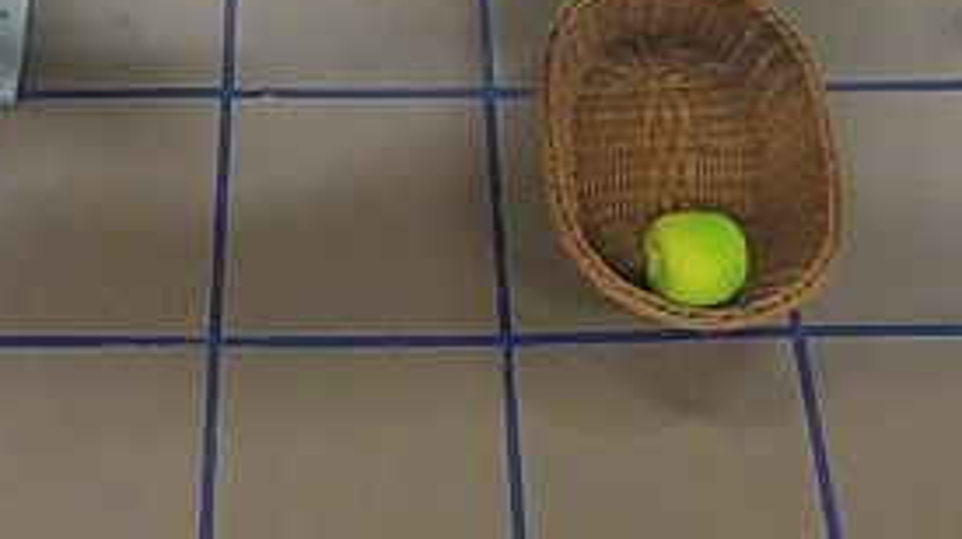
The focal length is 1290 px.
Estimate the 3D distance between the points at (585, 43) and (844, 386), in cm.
36.5
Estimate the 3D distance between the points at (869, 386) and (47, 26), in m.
0.789
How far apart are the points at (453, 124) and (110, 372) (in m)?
0.371
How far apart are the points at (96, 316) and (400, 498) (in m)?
0.294
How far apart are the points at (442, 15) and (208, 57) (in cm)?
22.4
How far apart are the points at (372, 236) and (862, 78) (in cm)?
47.7
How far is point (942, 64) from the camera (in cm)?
118.8
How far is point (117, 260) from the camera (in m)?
1.100
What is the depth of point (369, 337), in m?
1.062
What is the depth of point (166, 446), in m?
1.020
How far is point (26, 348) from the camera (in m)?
1.062
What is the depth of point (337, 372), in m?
1.050
